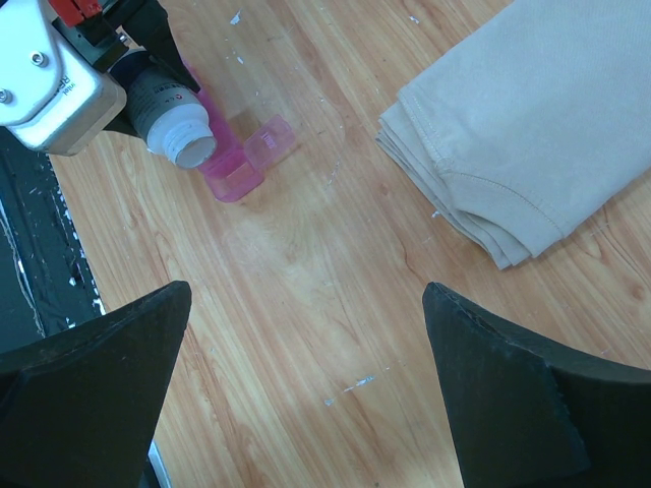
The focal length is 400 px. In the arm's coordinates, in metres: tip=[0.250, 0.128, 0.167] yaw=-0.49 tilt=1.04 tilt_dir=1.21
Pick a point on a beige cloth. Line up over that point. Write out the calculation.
Beige cloth: at (523, 129)
Going straight down, the gripper lands at: (354, 298)
Offset right in the image ≈ 0.117 m
Offset up in the image ≈ 0.111 m
Image right, in the arm's axes = (cos(yaw), sin(yaw)) = (cos(-0.49), sin(-0.49)) = (0.882, -0.471)
Image up, in the arm's axes = (-sin(yaw), cos(yaw)) = (0.471, 0.882)
Move = offset right × image right + offset up × image up = 0.117 × (0.882, -0.471) + 0.111 × (0.471, 0.882) = (0.155, 0.043) m
Target = tip + move = (0.250, 0.128) + (0.155, 0.043) = (0.405, 0.171) m
Length of the move = √(0.155² + 0.043²) = 0.161 m
Lined up before the move (within 0.02 m)? 0.161 ≥ 0.02, so no
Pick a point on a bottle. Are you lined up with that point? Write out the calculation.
Bottle: at (166, 114)
Going straight down, the gripper lands at: (354, 298)
Offset right in the image ≈ -0.120 m
Offset up in the image ≈ 0.124 m
Image right, in the arm's axes = (cos(yaw), sin(yaw)) = (cos(-0.49), sin(-0.49)) = (0.882, -0.471)
Image up, in the arm's axes = (-sin(yaw), cos(yaw)) = (0.471, 0.882)
Move = offset right × image right + offset up × image up = -0.120 × (0.882, -0.471) + 0.124 × (0.471, 0.882) = (-0.047, 0.166) m
Target = tip + move = (0.250, 0.128) + (-0.047, 0.166) = (0.203, 0.294) m
Length of the move = √((-0.047)² + 0.166²) = 0.173 m
Lined up (within 0.02 m)? 0.173 ≥ 0.02, so no
